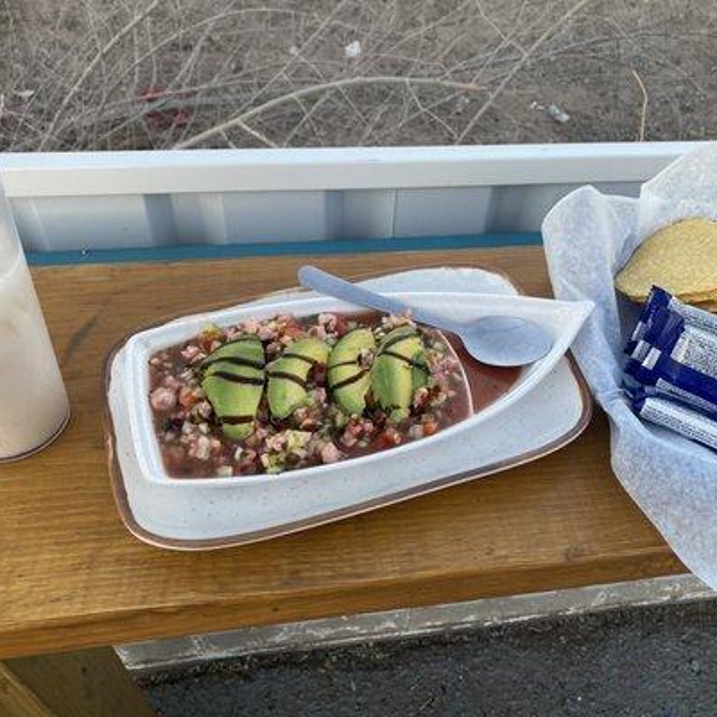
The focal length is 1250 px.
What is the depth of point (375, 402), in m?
0.889
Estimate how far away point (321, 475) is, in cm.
86.2
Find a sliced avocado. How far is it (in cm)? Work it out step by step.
Location: (235, 384)
Edges: (233, 440), (237, 339)
Apparent size = √((237 − 233)² + (440 − 339)²) = 101 px
Actual size ≈ 7.0 cm
Distance = focal length × actual size / apparent size = 1250 × 7.0 / 101 = 86.6 cm
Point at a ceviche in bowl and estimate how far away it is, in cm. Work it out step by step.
Location: (319, 389)
Edges: (115, 422), (567, 350)
Apparent size = √((567 − 115)² + (422 − 350)²) = 458 px
Actual size ≈ 32.4 cm
Distance = focal length × actual size / apparent size = 1250 × 32.4 / 458 = 88.4 cm
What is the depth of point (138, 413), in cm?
85.8
